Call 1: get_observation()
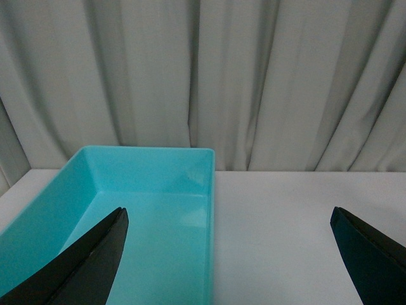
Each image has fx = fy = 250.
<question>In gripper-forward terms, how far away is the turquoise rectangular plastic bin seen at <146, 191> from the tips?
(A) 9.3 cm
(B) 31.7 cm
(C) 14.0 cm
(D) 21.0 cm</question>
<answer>B</answer>
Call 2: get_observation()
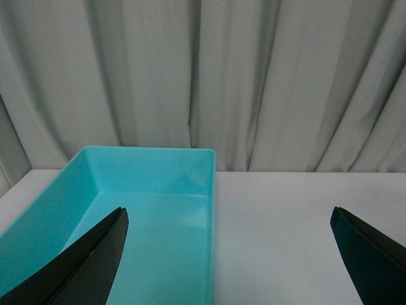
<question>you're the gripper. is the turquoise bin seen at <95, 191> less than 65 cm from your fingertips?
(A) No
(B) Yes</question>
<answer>B</answer>
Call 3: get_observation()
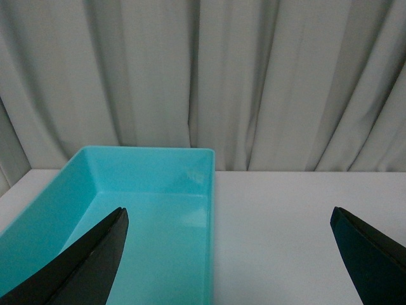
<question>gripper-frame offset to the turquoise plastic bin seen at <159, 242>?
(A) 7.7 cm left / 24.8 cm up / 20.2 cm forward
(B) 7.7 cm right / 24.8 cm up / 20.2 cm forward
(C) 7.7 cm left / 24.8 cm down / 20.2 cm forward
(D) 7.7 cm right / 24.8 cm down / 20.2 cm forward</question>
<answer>C</answer>
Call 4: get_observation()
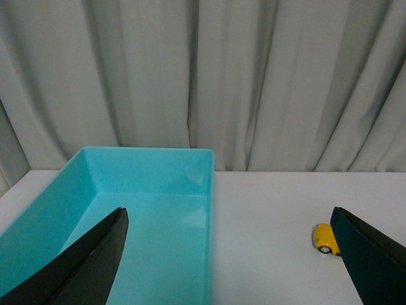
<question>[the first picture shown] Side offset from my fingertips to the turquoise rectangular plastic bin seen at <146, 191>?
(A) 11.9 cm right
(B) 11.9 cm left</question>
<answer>B</answer>
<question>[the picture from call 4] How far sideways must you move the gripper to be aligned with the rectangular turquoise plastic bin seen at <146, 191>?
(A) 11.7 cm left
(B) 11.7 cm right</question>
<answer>A</answer>
